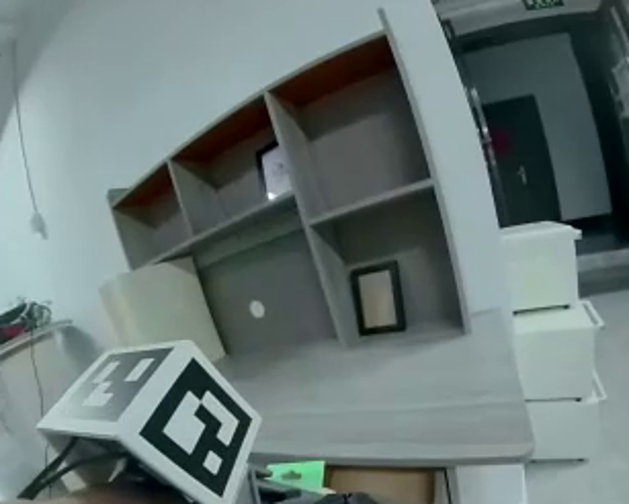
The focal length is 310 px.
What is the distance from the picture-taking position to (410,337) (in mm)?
578

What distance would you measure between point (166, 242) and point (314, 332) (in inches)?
22.06

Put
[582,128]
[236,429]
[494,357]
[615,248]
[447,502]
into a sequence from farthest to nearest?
[582,128] → [615,248] → [494,357] → [447,502] → [236,429]

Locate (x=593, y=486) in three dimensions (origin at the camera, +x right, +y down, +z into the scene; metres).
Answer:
(0.892, 0.693, 0.554)

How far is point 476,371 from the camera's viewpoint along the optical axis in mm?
361

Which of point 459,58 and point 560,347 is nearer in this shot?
point 560,347

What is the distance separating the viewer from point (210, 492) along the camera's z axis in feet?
0.342

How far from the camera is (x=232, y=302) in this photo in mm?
903

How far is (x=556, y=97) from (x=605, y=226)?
6.278 feet

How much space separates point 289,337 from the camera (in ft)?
2.716

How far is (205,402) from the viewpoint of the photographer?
134mm

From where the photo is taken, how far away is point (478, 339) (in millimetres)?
465

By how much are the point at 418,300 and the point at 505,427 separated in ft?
1.391

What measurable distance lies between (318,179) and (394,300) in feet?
1.036

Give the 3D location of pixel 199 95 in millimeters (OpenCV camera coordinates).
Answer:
(-314, -438, 844)

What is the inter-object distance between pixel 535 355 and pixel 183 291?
3.498ft

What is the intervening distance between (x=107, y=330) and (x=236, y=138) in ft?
3.581

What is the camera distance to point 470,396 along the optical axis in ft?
1.008

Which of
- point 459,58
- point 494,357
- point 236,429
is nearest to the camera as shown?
point 236,429

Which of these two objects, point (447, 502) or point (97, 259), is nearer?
point (447, 502)

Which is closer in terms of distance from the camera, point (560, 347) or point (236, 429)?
point (236, 429)

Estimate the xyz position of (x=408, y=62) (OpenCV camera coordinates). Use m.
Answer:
(0.179, -0.398, 0.606)

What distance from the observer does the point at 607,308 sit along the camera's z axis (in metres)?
1.728
